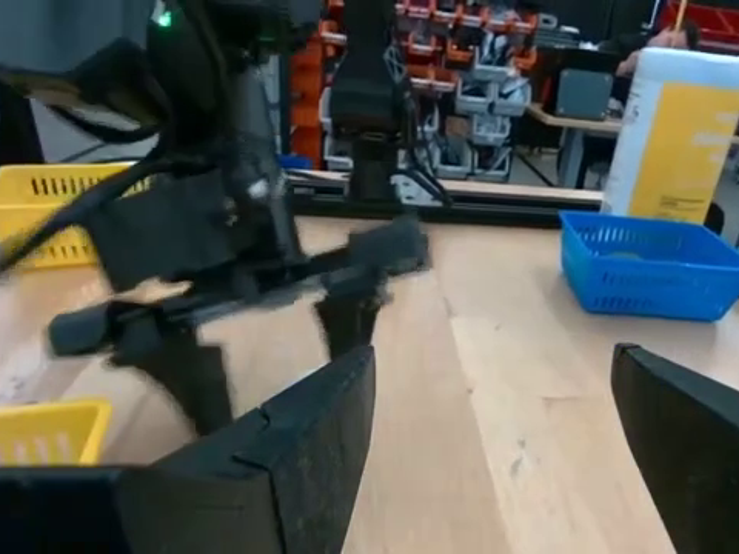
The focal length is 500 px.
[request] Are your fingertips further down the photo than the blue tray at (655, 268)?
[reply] yes
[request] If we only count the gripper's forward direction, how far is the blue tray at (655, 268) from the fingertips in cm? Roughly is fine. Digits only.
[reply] 29
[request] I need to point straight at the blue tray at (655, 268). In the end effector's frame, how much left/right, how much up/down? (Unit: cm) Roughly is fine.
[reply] 16 to the right, 8 down
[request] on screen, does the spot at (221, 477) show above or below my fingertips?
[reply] below
